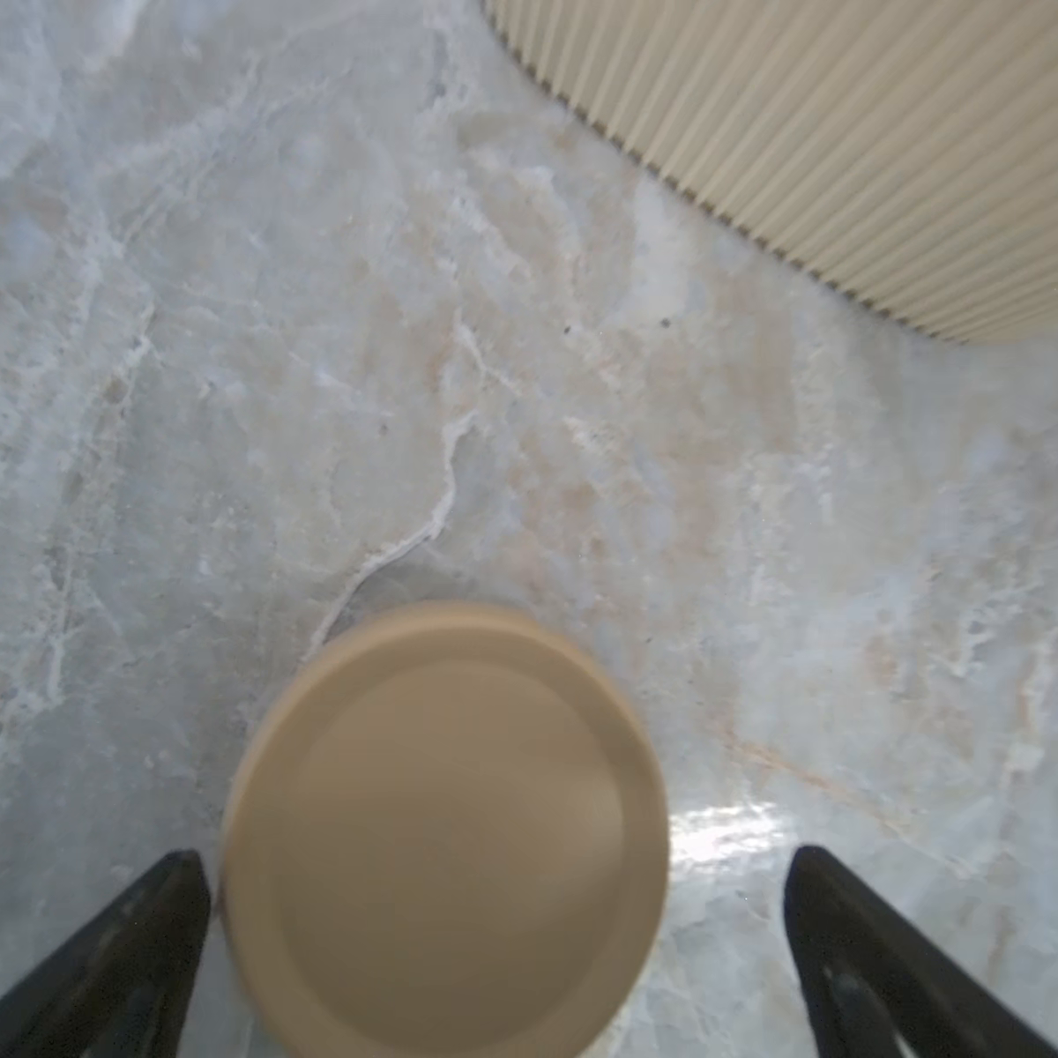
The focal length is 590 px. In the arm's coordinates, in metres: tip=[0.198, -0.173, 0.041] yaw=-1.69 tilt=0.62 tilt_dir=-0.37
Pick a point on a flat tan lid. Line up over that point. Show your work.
Flat tan lid: at (450, 805)
Going straight down, the gripper lands at: (496, 874)
Offset right in the picture ~ -0.008 m
Offset up in the picture ~ 0.011 m
Picture right, in the arm's axes = (cos(yaw), sin(yaw)) = (cos(-1.69), sin(-1.69)) = (-0.119, -0.993)
Picture up, in the arm's axes = (-sin(yaw), cos(yaw)) = (0.993, -0.119)
Move = offset right * picture right + offset up * picture up = -0.008 * (-0.119, -0.993) + 0.011 * (0.993, -0.119) = (0.012, 0.007) m
Target = tip + move = (0.198, -0.173) + (0.012, 0.007) = (0.210, -0.166) m
Distance to move = sqrt(0.012**2 + 0.007**2) = 0.014 m
Lined up already (within 0.02 m)? 0.014 < 0.02, so yes
